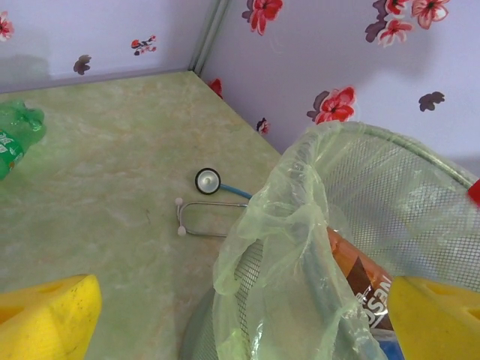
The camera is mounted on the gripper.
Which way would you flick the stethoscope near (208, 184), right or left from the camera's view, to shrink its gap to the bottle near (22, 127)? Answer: left
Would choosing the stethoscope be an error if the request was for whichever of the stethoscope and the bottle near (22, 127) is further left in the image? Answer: yes
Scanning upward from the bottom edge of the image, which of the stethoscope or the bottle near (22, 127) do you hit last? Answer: the bottle
